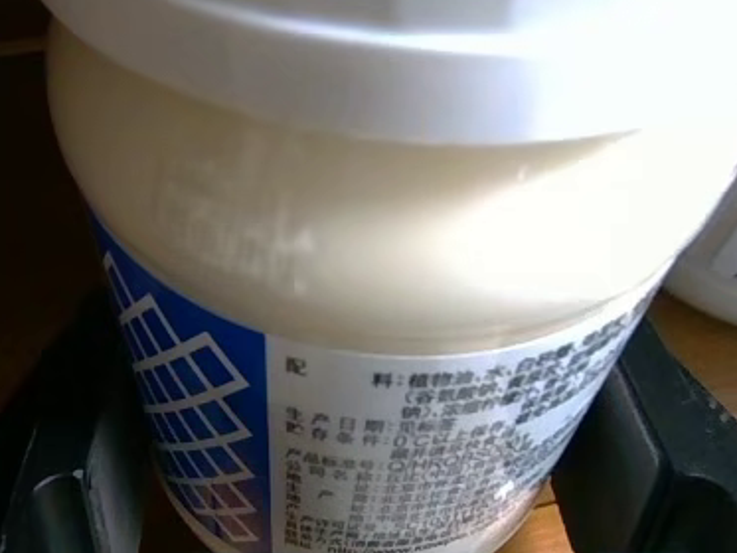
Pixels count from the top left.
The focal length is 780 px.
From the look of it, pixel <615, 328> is 6.7 cm from the camera.
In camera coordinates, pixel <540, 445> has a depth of 7.6 cm.
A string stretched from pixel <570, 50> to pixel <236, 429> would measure 4.2 cm.
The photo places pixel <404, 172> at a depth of 5.4 cm.
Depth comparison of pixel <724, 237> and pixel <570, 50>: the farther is pixel <724, 237>.
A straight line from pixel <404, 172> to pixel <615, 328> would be 2.5 cm long.
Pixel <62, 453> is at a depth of 7.1 cm.
